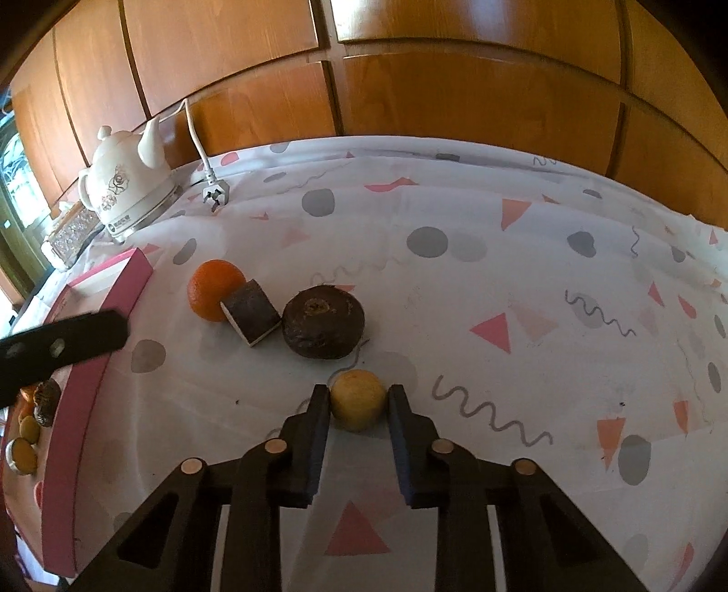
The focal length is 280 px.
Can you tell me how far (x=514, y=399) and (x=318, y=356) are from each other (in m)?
0.100

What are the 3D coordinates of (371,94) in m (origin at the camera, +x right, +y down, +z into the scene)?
(0.016, -0.278, 0.266)

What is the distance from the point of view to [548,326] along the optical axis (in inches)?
5.53

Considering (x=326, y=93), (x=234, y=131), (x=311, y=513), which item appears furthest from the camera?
(x=234, y=131)

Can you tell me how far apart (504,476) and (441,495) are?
2.0 cm

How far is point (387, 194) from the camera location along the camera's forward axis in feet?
0.677

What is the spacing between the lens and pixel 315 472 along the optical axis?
0.076m

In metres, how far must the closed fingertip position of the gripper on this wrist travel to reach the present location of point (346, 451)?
0.028

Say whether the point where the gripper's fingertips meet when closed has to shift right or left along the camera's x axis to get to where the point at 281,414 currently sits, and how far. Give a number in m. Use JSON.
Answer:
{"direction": "left", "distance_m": 0.038}

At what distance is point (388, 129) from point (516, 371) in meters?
0.322

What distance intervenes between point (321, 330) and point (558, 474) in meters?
0.136

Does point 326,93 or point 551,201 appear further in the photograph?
point 326,93

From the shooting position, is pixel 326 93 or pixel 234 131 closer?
pixel 326 93

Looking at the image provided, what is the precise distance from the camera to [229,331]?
16.1cm

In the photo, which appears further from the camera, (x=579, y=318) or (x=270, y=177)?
(x=270, y=177)

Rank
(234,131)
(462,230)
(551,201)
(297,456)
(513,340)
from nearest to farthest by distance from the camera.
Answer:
(297,456)
(513,340)
(462,230)
(551,201)
(234,131)

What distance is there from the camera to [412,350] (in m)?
0.144

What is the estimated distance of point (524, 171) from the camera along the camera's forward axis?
25.3cm

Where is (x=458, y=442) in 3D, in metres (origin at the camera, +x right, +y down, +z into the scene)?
(0.045, 0.055, 0.110)

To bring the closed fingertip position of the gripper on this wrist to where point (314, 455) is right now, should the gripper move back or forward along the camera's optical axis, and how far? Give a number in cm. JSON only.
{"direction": "back", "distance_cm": 5.0}

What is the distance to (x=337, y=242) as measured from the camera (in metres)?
0.204

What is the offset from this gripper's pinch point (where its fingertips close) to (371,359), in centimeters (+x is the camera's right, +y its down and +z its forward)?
(0.6, -1.5, 1.3)

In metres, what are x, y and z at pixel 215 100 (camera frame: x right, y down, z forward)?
(-0.219, -0.336, 0.292)

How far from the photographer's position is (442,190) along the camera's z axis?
0.197 m

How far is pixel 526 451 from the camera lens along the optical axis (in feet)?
0.330

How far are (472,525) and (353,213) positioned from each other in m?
0.220

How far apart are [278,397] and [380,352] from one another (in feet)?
0.186
